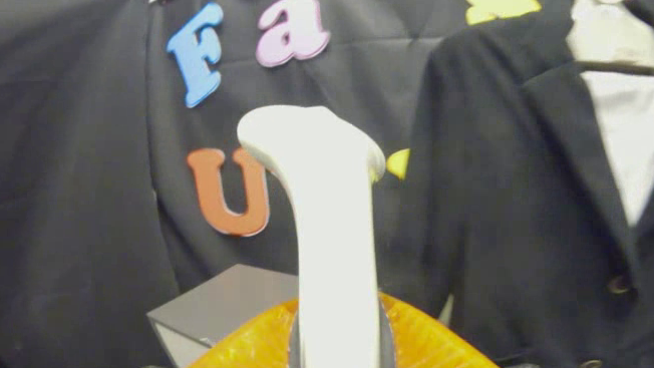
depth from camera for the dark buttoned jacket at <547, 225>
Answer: 0.220 m
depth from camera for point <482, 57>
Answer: 0.245 m
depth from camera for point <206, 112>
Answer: 0.833 m
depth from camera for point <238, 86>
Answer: 0.780 m
